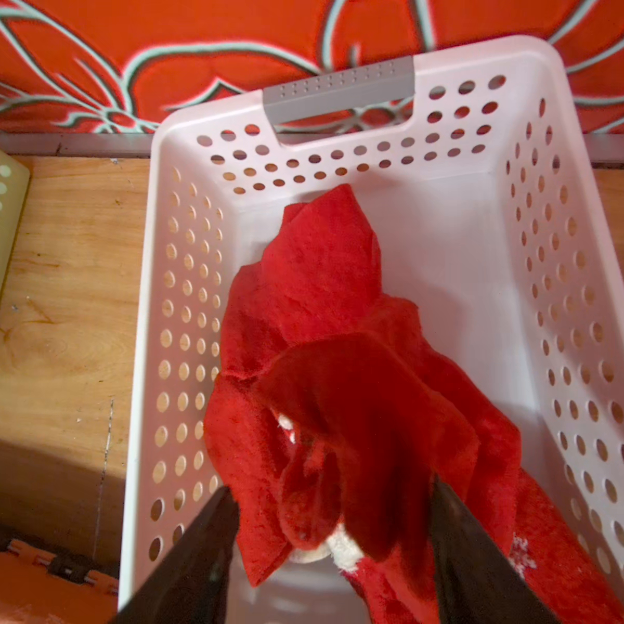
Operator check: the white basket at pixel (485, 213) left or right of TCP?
right
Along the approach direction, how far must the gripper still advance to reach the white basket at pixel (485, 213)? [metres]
0.172
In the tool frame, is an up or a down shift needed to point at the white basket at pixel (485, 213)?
up
